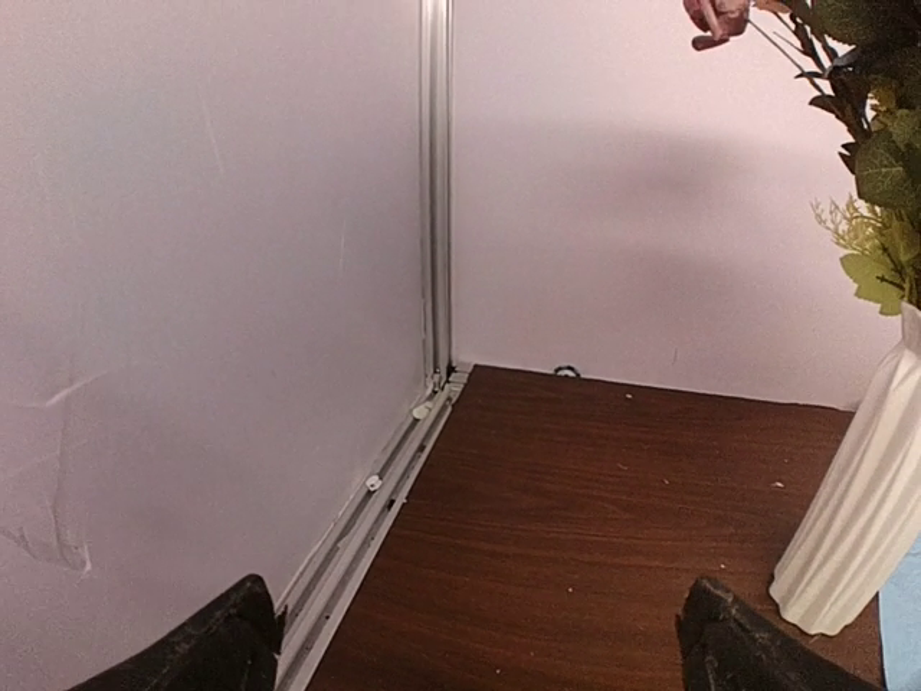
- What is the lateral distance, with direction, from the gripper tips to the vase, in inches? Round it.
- Right: 9 in.
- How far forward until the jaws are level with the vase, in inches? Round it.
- 4 in.
